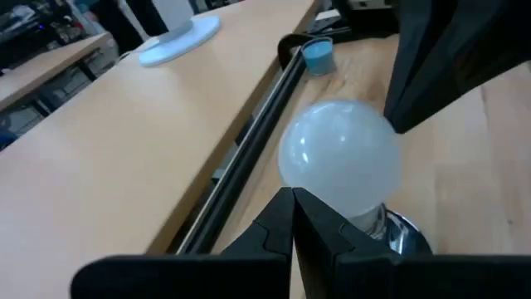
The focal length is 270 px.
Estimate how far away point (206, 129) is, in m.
0.43
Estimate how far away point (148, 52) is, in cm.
83.9
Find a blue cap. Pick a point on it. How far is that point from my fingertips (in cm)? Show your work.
Where the fingertips would meet: at (292, 199), depth ~ 11.0 cm
Blue cap: at (317, 56), depth ~ 42.4 cm
Forward = object depth - fingertip depth = 42.4 - 11.0 = 31.4 cm
Right of the fingertips ~ 6.8 cm
Down from the fingertips ~ -16.9 cm
Total distance = sqrt(forward**2 + right**2 + down**2) = sqrt(31.4**2 + 6.8**2 + (-16.9)**2) = 36.3 cm
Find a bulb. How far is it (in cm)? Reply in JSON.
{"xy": [339, 158], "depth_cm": 11.3}
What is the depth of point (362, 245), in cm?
6.1
